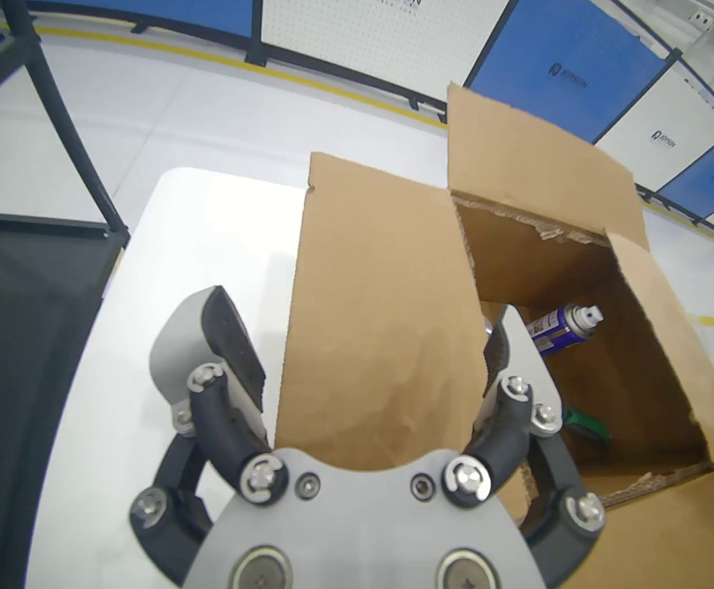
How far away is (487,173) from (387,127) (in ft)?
6.360

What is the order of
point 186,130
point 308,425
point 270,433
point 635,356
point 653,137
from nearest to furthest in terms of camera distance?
point 308,425, point 270,433, point 635,356, point 186,130, point 653,137

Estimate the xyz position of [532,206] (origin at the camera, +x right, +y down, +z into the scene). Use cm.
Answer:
(17.2, -8.7, 25.8)

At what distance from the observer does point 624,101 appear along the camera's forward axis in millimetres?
1967

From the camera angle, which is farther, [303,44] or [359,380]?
[303,44]

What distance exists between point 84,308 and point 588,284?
2.630ft

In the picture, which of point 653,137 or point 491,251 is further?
point 653,137

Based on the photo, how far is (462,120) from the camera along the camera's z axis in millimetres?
256

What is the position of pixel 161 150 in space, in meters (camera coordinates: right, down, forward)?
(-0.877, -0.646, 1.198)

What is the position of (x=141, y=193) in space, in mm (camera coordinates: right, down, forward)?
(-853, -399, 1062)

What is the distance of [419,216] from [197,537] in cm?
20.8

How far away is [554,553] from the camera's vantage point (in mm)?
54

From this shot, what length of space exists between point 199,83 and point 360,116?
983mm

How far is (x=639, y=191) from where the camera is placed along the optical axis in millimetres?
2740

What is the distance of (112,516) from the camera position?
0.190 metres

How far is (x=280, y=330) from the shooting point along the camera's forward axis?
29.7 cm

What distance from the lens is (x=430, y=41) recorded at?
68.82 inches

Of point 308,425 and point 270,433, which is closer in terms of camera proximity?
point 308,425

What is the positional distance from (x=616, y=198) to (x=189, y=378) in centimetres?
45.3

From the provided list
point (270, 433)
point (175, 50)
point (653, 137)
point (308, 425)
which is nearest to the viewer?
point (308, 425)

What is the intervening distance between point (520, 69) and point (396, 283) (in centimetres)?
264.8

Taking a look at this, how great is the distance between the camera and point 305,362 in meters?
0.140

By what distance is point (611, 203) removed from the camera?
0.299 meters
